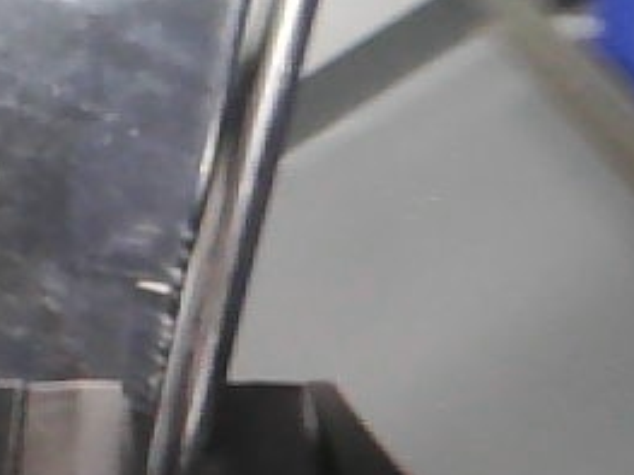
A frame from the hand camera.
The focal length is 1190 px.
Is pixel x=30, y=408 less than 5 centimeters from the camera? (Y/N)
N
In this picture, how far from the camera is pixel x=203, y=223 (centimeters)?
13.3 centimeters
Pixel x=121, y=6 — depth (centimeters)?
14.2 centimeters
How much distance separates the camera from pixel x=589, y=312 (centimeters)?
101.6 centimeters
